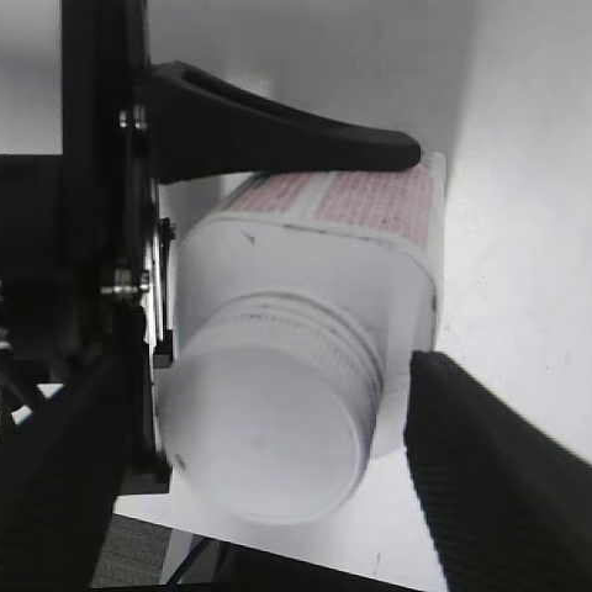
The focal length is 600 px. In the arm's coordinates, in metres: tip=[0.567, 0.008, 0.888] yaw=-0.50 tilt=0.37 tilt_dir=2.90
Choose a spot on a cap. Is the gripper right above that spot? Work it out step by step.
Cap: pixel (275, 427)
Spot straight below the gripper: (267, 400)
Gap right in the picture ~ 0.007 m
Gap up in the picture ~ 0.010 m, after correcting for the viewing angle (in raw pixels, the point is below the landing spot)
Picture right, in the arm's axes = (cos(yaw), sin(yaw)) = (cos(-0.50), sin(-0.50)) = (0.878, -0.479)
Picture up, in the arm's axes = (-sin(yaw), cos(yaw)) = (0.479, 0.878)
Move = gap right * picture right + gap up * picture up = 0.007 * (0.878, -0.479) + 0.010 * (0.479, 0.878) = (0.011, 0.005) m
Target = tip + move = (0.567, 0.008) + (0.011, 0.005) = (0.578, 0.013) m
Distance to move = sqrt(0.011**2 + 0.005**2) = 0.012 m
Lined up (within 0.02 m)? 0.012 < 0.02, so yes
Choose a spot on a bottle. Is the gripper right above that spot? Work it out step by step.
Bottle: pixel (369, 234)
Spot straight below the gripper: (267, 400)
Gap right in the picture ~ 0.014 m
Gap up in the picture ~ 0.030 m
Picture right, in the arm's axes = (cos(yaw), sin(yaw)) = (cos(-0.50), sin(-0.50)) = (0.878, -0.479)
Picture up, in the arm's axes = (-sin(yaw), cos(yaw)) = (0.479, 0.878)
Move = gap right * picture right + gap up * picture up = 0.014 * (0.878, -0.479) + 0.030 * (0.479, 0.878) = (0.027, 0.020) m
Target = tip + move = (0.567, 0.008) + (0.027, 0.020) = (0.594, 0.028) m
Distance to move = sqrt(0.027**2 + 0.020**2) = 0.034 m
Lined up (within 0.02 m)? 0.034 >= 0.02, so no
